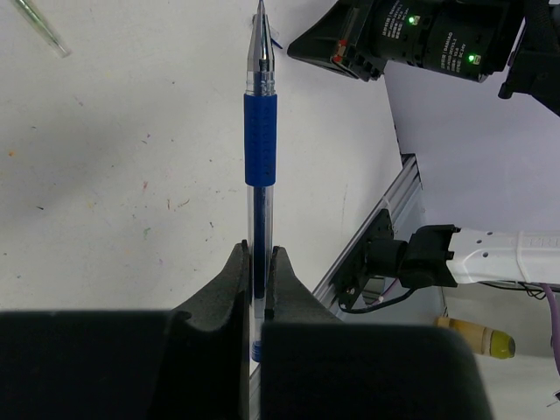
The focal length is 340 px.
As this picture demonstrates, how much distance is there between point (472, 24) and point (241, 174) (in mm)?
242

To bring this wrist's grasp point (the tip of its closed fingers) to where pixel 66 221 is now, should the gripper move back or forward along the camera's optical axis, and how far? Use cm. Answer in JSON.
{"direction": "forward", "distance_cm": 9.6}

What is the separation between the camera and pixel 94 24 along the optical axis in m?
0.25

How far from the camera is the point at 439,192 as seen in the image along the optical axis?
771 millimetres

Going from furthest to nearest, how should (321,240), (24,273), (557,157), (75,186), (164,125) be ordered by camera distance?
(557,157) → (321,240) → (164,125) → (75,186) → (24,273)

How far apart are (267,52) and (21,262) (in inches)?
8.84

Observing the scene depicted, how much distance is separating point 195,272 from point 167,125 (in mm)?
139

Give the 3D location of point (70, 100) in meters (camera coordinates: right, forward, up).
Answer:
(-0.149, 0.243, 0.080)

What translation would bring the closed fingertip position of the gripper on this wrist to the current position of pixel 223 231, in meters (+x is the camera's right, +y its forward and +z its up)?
(-0.051, 0.206, -0.002)

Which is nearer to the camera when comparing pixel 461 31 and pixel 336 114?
pixel 461 31

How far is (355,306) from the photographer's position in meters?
0.56

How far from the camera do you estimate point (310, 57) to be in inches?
14.34

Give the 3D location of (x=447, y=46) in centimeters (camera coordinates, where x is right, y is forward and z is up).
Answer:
(13.7, 27.6, 13.5)

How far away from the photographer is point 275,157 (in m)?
0.12

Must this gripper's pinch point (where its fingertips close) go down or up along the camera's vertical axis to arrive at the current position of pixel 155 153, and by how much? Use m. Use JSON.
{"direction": "up", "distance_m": 0.068}

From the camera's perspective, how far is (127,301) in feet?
0.92

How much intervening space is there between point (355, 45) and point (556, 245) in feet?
1.05

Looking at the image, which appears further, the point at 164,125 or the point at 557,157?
the point at 557,157

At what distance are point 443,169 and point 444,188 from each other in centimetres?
4.8

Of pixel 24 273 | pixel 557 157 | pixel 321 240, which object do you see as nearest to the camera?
pixel 24 273

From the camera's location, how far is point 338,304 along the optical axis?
1.723 feet

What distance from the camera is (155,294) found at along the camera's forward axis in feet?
0.98

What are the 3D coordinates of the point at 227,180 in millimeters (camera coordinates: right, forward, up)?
(-53, 357, 33)

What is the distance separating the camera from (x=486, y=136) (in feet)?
2.13

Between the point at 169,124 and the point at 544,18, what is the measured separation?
0.29 metres

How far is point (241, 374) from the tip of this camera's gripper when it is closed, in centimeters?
8.3

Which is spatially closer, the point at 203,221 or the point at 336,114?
the point at 203,221
